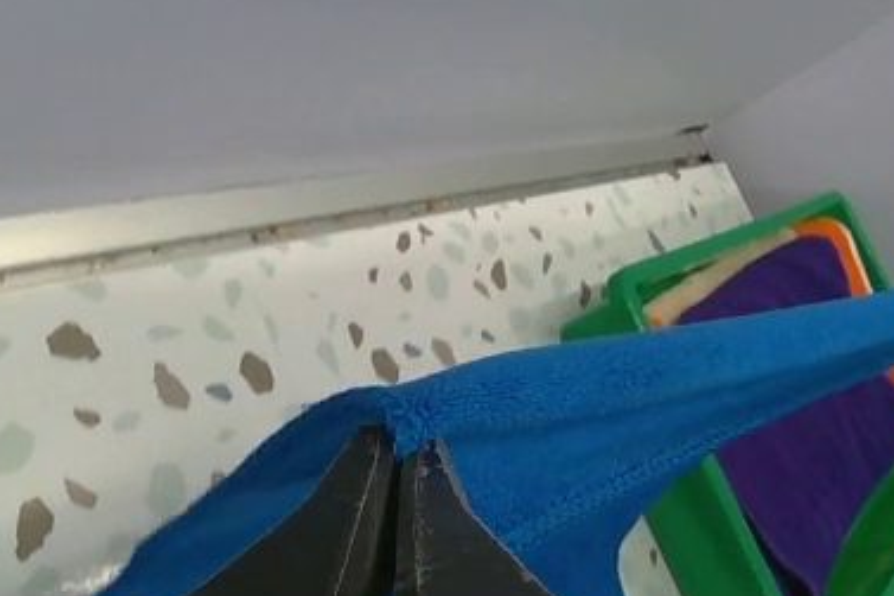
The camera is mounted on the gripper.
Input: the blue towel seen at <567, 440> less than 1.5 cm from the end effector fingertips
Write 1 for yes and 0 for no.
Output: 0
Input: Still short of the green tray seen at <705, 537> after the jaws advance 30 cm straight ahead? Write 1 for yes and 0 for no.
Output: 0
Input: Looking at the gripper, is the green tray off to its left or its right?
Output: right
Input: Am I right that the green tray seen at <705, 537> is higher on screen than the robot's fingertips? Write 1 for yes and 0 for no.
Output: 0
